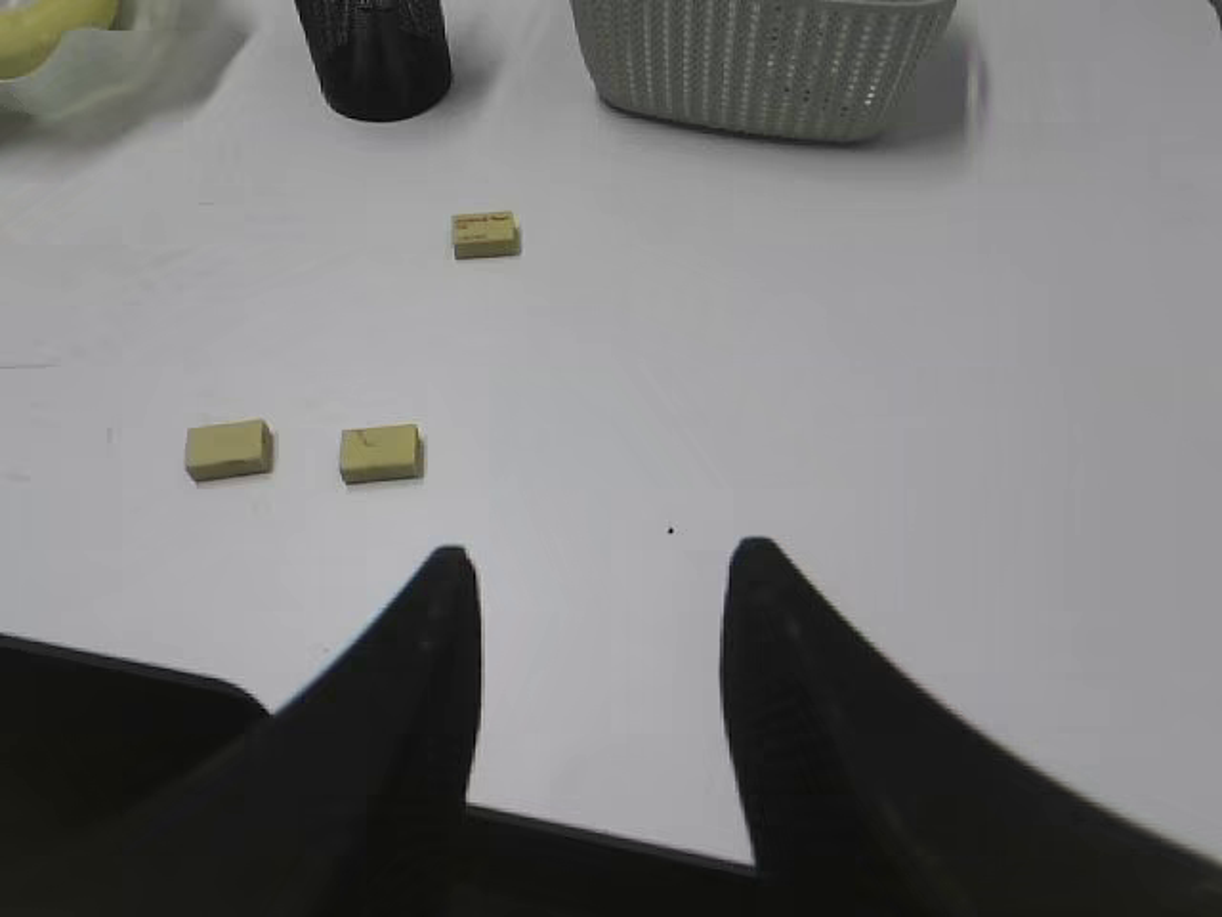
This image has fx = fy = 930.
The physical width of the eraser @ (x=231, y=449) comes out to 23 millimetres.
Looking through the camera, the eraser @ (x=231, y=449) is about 384 millimetres away.
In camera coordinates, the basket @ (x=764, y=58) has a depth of 466 millimetres.
